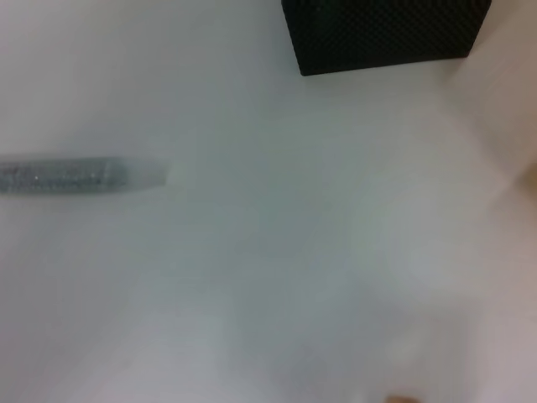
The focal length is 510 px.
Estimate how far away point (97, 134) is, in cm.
23.7
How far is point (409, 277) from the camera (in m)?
0.204
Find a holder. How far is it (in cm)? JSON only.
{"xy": [385, 34], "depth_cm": 19.5}
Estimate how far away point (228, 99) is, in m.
0.231
